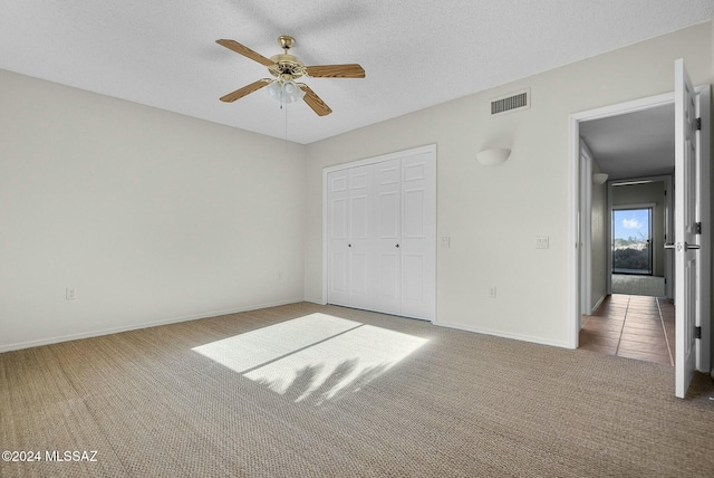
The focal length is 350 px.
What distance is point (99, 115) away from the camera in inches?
150

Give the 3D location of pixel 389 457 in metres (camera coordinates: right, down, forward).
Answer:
(0.16, 1.05, 1.66)

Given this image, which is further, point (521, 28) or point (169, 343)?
point (169, 343)

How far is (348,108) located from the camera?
429cm

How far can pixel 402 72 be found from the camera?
3.34m

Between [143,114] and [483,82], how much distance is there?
12.8ft

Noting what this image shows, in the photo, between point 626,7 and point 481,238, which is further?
point 481,238

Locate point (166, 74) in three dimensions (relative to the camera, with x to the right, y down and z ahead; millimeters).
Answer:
(-1855, -1605, 3365)

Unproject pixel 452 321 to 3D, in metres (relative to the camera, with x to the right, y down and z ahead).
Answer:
(1.13, 0.97, 4.09)

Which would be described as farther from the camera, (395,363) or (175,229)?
(175,229)

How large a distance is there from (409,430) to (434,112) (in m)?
3.57

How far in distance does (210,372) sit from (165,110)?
333 cm

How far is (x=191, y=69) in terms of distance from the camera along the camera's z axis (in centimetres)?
328

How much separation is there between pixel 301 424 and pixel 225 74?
10.4 ft

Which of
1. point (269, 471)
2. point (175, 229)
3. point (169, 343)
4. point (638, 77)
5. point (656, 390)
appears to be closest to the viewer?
point (269, 471)

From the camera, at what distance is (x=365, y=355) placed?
122 inches

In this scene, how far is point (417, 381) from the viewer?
8.37 ft

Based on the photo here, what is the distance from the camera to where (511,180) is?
364cm

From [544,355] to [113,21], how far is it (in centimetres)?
442

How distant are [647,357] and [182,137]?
219 inches

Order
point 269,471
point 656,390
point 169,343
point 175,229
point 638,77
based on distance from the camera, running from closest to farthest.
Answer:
point 269,471
point 656,390
point 638,77
point 169,343
point 175,229

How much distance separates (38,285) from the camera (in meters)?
3.44

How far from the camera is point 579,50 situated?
9.87 ft
